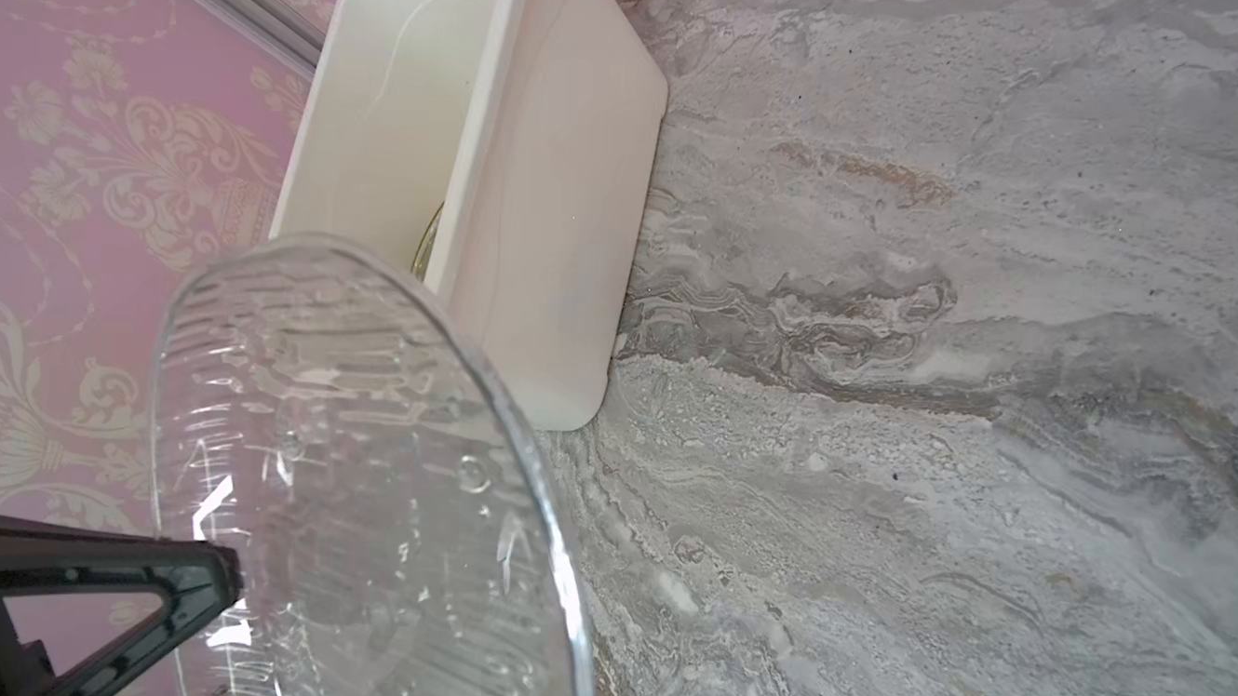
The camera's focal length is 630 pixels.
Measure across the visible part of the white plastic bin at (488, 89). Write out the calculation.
Actual span ≈ 26.8 cm
Edge pixels: (306, 106), (647, 179)
Apparent span = √((647 - 306)² + (179 - 106)²) = 349 px
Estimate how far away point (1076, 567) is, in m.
0.278
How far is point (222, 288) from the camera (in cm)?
13.4
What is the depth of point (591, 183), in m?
0.425
